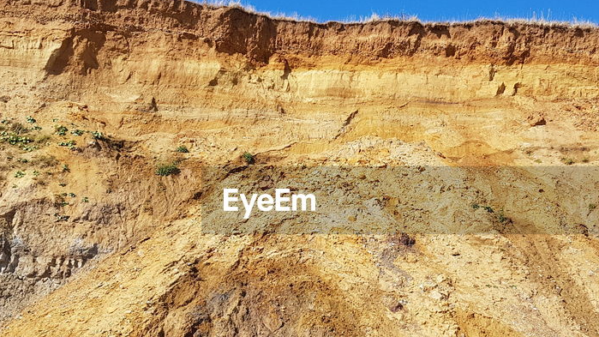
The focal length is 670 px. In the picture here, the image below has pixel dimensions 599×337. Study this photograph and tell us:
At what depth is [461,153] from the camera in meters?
17.6

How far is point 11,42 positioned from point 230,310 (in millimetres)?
10830

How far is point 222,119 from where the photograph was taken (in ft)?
61.1

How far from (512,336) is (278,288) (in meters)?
4.53

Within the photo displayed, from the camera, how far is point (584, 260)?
47.2 ft

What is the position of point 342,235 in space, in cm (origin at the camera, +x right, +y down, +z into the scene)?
(95, 147, 1464)

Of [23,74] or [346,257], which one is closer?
[346,257]

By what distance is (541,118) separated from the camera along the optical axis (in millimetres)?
18327

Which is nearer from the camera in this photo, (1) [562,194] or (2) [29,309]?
(2) [29,309]

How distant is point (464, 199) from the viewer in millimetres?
15681

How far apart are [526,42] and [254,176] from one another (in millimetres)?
9155

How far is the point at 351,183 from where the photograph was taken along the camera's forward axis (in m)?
16.3

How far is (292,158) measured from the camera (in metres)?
17.5

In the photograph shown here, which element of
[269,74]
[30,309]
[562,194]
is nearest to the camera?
[30,309]

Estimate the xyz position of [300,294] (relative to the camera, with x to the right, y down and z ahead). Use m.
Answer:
(0.03, 2.45, 12.95)

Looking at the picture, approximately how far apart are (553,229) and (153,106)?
35.8 ft

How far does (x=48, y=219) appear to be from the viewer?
49.7ft

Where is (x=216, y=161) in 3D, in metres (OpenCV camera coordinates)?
(-2.08, -0.16, 17.35)

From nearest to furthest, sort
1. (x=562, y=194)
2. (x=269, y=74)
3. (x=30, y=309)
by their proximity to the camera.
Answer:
(x=30, y=309)
(x=562, y=194)
(x=269, y=74)

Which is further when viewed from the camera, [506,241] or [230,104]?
[230,104]

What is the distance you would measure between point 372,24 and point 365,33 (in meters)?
0.34

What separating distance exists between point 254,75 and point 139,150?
4.04 meters

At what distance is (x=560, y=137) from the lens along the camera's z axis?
17.9 m
